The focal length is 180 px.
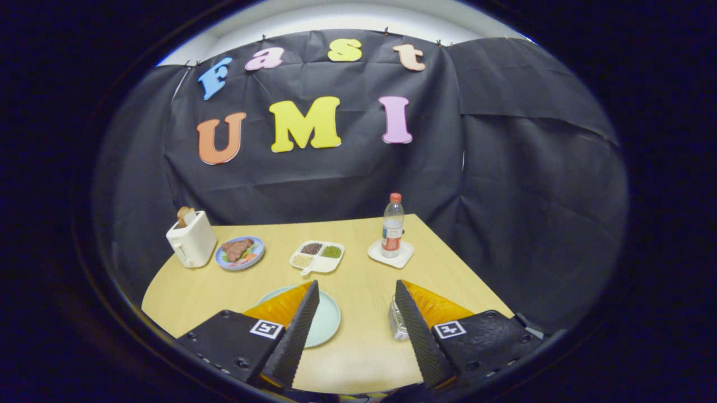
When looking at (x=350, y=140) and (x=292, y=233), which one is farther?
(x=350, y=140)

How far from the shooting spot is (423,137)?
0.888 metres

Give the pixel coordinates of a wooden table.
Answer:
(363, 346)

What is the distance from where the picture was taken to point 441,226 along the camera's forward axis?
41.58 inches

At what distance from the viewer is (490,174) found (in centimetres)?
73.6

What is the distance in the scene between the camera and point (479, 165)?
79.7cm

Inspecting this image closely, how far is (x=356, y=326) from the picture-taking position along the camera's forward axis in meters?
0.300

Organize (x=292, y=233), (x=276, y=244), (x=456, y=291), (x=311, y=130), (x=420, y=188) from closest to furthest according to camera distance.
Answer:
(x=456, y=291)
(x=276, y=244)
(x=292, y=233)
(x=311, y=130)
(x=420, y=188)

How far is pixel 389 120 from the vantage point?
0.833m

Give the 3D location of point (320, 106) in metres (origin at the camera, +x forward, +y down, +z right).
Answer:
(0.750, -0.568, -0.213)

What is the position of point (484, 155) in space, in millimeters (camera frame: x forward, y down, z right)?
(742, -297, 625)

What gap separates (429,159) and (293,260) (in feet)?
2.847

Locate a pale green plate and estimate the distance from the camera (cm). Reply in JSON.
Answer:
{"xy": [327, 322], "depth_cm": 30.6}

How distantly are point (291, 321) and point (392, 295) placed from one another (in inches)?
15.05

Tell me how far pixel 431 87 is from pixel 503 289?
1.380 meters

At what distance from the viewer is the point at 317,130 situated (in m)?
0.796

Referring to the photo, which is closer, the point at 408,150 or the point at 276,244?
the point at 276,244

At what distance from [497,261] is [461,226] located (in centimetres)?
35.6

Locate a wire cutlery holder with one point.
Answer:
(397, 324)

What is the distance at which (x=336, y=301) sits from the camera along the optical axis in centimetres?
37.8
